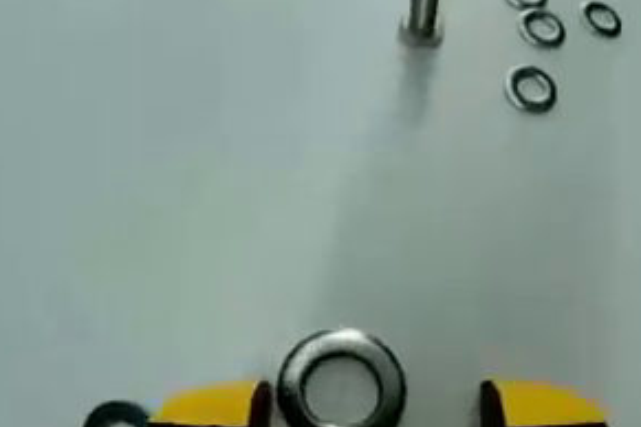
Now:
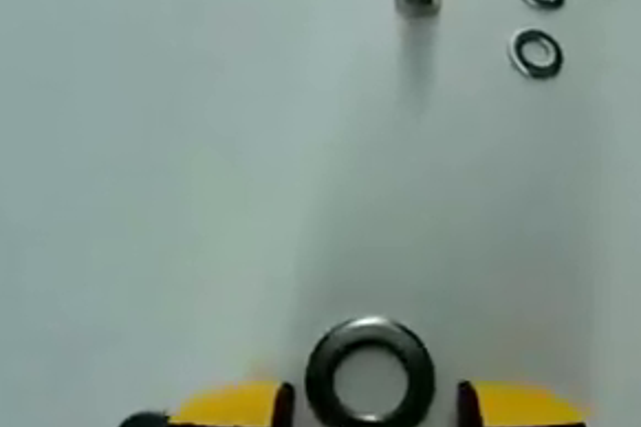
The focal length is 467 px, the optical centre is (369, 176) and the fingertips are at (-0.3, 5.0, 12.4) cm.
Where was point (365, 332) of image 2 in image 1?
[337, 344]
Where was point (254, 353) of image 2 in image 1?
[235, 355]
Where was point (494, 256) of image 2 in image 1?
[477, 280]
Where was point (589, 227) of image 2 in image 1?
[575, 260]
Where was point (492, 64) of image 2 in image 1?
[488, 97]
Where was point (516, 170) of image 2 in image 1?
[505, 199]
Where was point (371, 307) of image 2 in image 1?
[351, 319]
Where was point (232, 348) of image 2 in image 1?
[214, 350]
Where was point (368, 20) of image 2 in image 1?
[372, 48]
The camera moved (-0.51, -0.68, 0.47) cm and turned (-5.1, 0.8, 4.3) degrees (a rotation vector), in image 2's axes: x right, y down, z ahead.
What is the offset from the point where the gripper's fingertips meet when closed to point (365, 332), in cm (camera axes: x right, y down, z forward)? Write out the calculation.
Match in image 1: (337, 344)
Lens distortion: small
With the camera's turn undone = (337, 344) rotated by (5.1, -0.8, -4.3) degrees = (342, 301)
Parallax in y = 301 - 332 = -31 px
Pixels from centre = 301 - 176 = 125 px
Depth = (focal length · move down - pixels from centre · move ahead) / parallax = (467 · (-0.68) - 125 · 0.47) / (-31) = (-317.56 - 58.75) / (-31) = -376.31 / (-31) = 12.1 cm
Right of the camera = (x - centre x) · depth / focal length = (365 - 369) · 12.1 / 467 = -0.1 cm
Down from the camera = (y - centre y) · depth / focal length = (332 - 176) · 12.1 / 467 = 4.0 cm
From the fingertips = (right, down, depth) - fingertips = (-0.1, 4.0, 12.1) - (-0.3, 5.0, 12.4) = (0.2, -1.0, -0.3) cm
Between the fingers? yes
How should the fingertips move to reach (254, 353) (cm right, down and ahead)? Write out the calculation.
Match in image 1: (235, 355)
Lens distortion: too large to triangulate
Depth ≈ 13.0 cm
Right of the camera ≈ -3.5 cm
Down from the camera ≈ 5.3 cm
From the fingertips = (right, down, depth) - fingertips = (-3.5, 5.3, 13.0) - (-0.3, 5.0, 12.4) = (-3.2, 0.3, 0.6) cm
Between the fingers? maybe
